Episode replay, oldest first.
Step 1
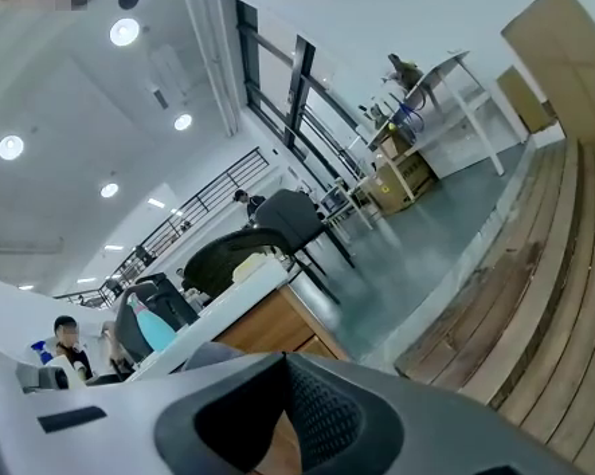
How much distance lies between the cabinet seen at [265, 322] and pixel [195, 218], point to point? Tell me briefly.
Close to 19.6 feet.

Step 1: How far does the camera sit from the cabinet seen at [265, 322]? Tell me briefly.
Depth: 0.7 feet.

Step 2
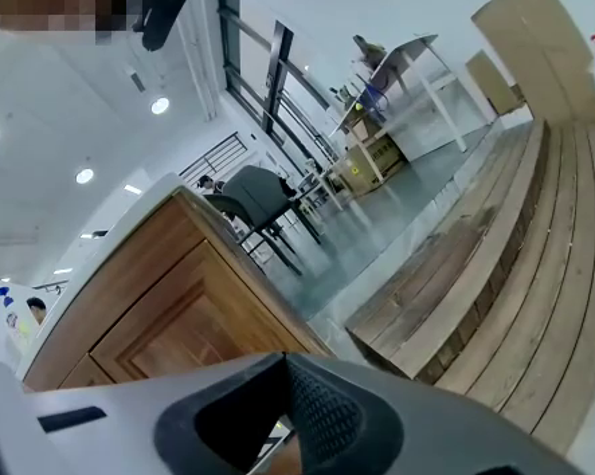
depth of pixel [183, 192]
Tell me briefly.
0.8 feet.

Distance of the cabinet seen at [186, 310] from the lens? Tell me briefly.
Depth: 0.8 feet.

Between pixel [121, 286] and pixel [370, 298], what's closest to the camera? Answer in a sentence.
Pretty sure it's pixel [121, 286].

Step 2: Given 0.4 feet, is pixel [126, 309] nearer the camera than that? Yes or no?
no

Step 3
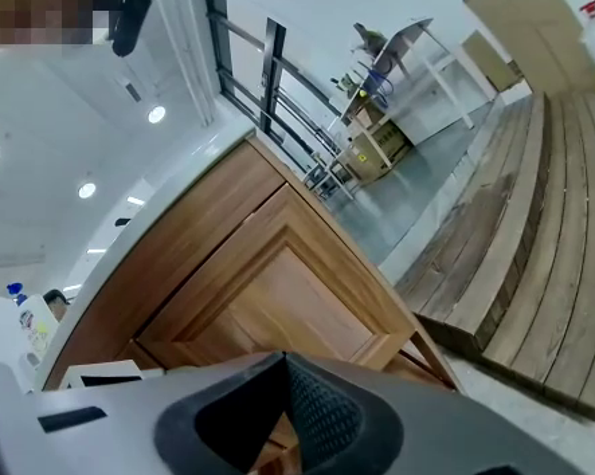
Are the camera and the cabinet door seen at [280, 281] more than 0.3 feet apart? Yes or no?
yes

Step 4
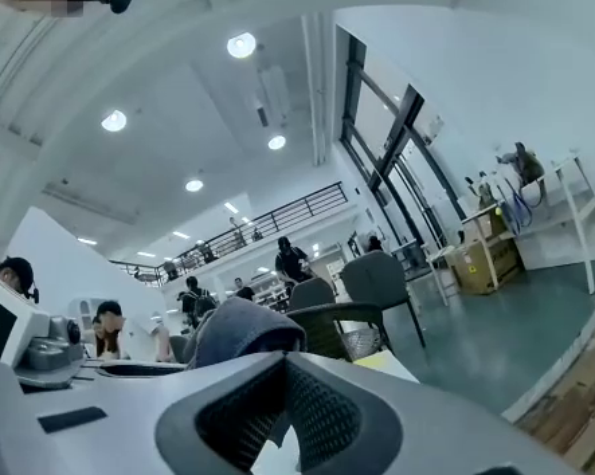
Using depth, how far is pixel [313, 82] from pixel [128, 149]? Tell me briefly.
Around 14.4 feet, point to point.

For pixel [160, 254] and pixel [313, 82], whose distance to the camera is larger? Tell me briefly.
Pixel [160, 254], I'd say.

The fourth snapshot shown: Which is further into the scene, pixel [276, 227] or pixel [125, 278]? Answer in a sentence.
My answer is pixel [276, 227].

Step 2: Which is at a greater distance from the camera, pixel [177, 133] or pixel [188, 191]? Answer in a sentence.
Pixel [177, 133] is farther.

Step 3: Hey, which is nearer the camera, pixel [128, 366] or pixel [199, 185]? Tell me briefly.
Closer: pixel [128, 366]

